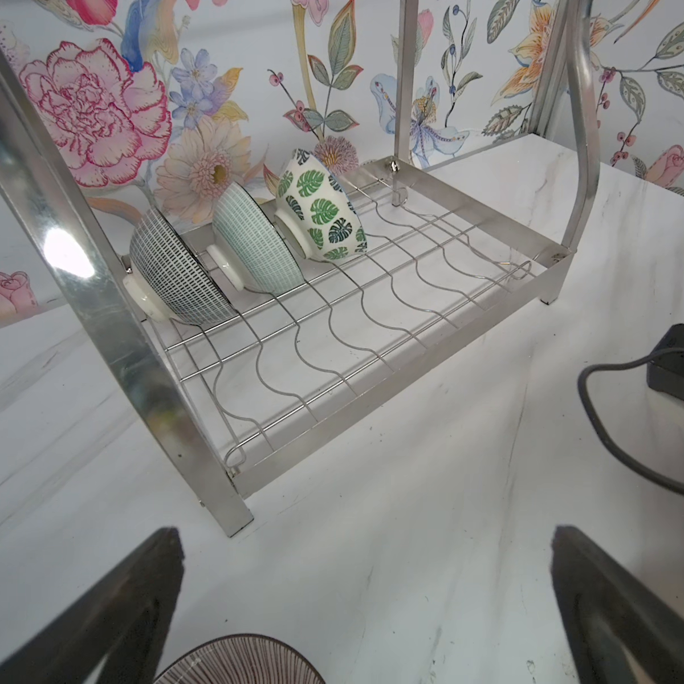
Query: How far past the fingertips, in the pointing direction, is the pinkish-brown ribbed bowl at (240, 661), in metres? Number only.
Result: 0.045
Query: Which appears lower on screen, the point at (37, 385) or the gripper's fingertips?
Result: the gripper's fingertips
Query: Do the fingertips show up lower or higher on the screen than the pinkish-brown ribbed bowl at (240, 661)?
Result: higher
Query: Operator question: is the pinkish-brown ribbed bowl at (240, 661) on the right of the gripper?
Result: no
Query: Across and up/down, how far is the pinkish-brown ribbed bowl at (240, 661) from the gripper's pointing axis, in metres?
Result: left: 0.064 / down: 0.142
